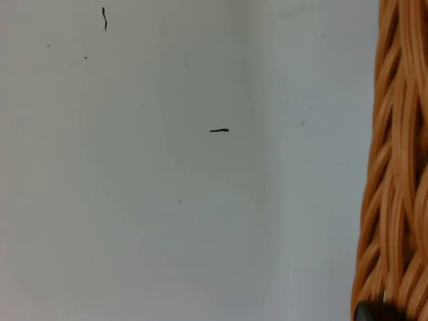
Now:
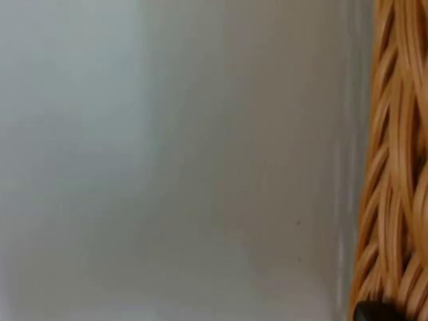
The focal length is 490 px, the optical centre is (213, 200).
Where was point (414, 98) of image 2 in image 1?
moved
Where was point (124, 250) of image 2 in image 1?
out of view
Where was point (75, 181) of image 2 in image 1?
out of view
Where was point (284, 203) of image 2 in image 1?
out of view
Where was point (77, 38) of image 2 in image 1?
out of view
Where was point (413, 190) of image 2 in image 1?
moved
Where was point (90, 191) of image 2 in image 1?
out of view
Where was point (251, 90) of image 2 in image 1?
out of view
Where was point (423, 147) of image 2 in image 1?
moved
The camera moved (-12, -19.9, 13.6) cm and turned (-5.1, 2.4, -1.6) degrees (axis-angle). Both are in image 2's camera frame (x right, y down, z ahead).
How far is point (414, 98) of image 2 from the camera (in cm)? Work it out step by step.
Match in image 1: it moved, so can't triangulate
Depth ≈ 10.1 cm
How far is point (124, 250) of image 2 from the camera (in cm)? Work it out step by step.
Match in image 1: out of view, so can't triangulate
Depth ≈ 11.4 cm
